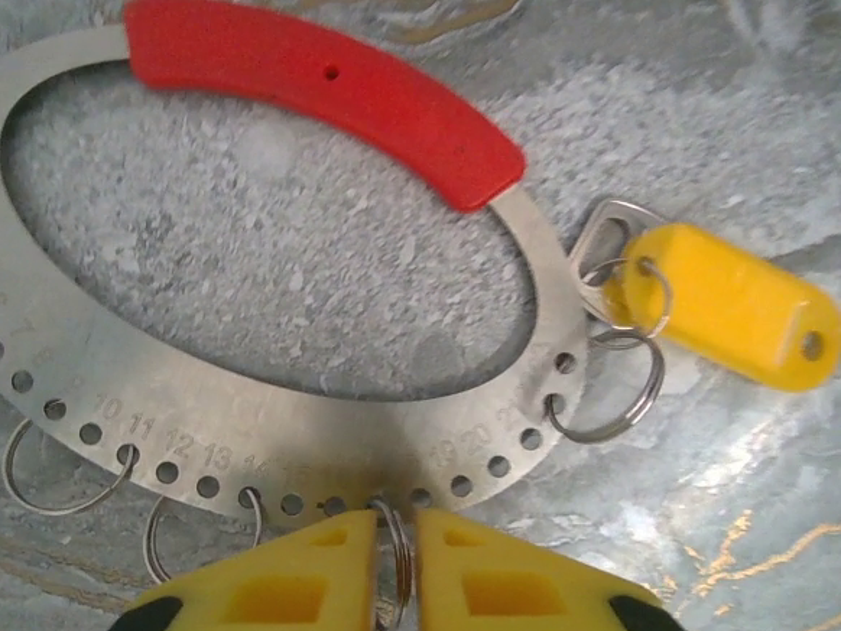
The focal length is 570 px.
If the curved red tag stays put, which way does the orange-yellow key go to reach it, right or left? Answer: left
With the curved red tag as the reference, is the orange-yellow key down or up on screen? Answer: down
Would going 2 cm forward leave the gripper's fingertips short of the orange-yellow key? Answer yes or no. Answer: yes
